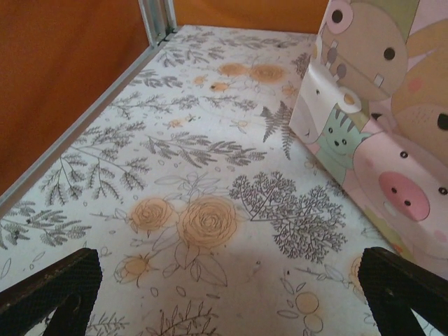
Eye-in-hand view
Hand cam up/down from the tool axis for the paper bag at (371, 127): up
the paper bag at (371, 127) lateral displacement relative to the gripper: right 0.078 metres
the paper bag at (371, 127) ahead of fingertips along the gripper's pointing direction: 0.072 metres
